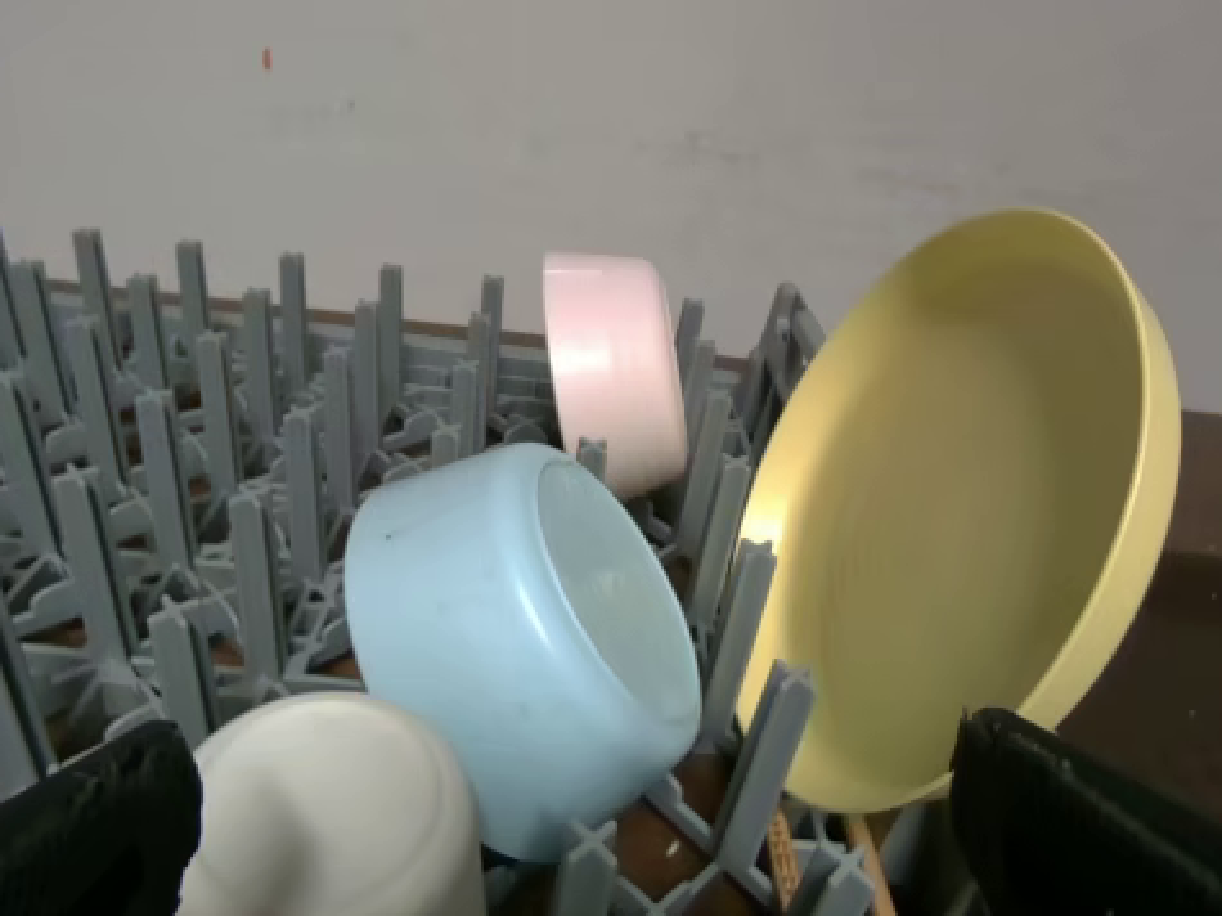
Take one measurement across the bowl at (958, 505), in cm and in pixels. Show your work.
Actual size ~ 17.0 cm
Edges: (813, 804), (1096, 238)
Size in the image = sqrt((1096 - 813)**2 + (804 - 238)**2) = 633 px
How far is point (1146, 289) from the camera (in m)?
0.592
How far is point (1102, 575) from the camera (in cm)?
17.3
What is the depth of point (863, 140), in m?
0.545
